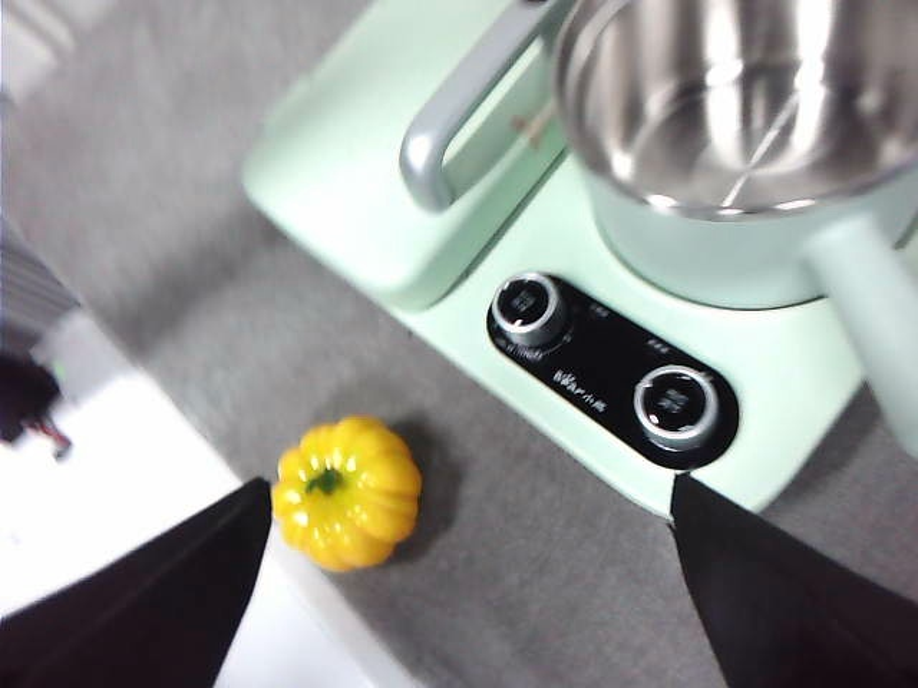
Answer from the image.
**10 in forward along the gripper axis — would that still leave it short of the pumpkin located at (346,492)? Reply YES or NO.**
NO.

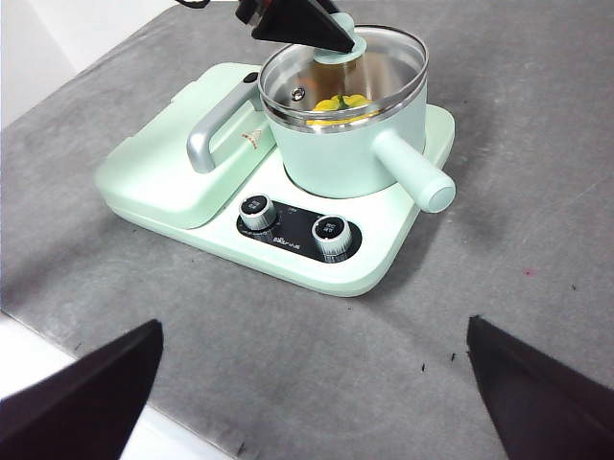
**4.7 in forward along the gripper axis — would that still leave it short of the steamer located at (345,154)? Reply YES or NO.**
YES.

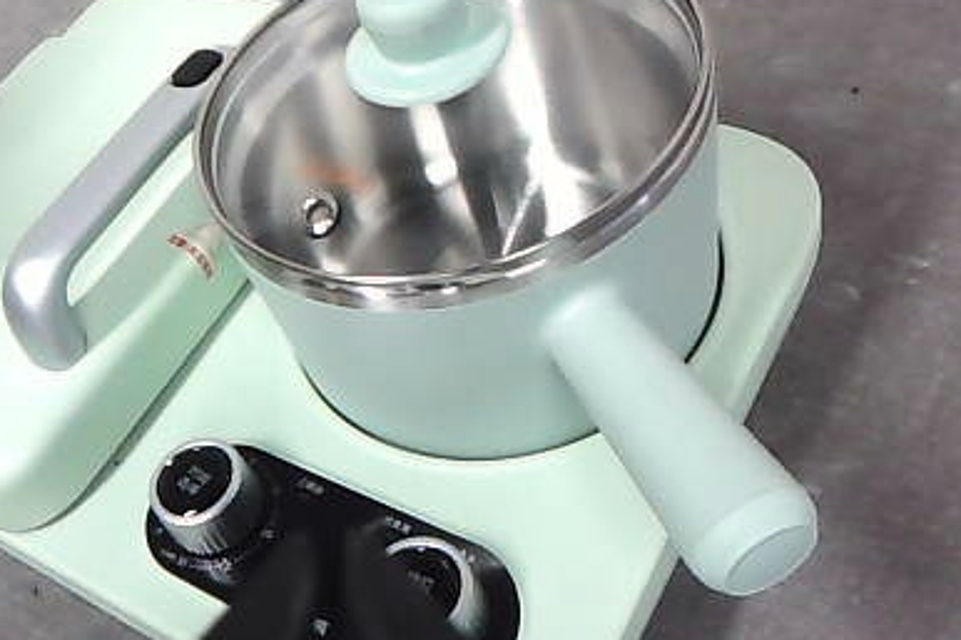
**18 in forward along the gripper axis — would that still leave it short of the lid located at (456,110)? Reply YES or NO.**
NO.

